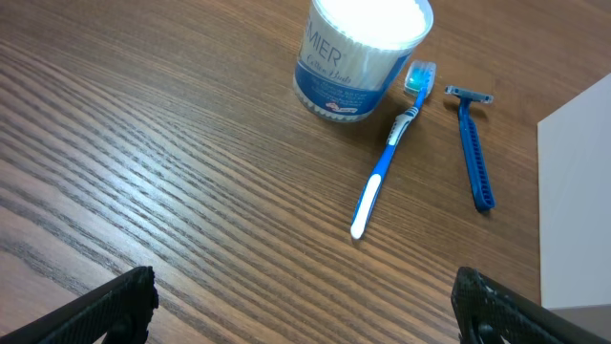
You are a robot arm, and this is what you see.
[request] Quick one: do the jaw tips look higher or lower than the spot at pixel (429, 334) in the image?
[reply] higher
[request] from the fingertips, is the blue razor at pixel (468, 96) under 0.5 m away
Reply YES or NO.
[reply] YES
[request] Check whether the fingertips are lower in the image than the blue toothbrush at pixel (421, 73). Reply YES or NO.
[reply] YES
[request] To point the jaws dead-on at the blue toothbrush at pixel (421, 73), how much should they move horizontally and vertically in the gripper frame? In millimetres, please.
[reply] right by 105, up by 30
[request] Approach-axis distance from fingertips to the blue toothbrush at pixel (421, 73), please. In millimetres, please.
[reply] 223
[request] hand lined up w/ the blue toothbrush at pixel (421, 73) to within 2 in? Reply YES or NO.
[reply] NO
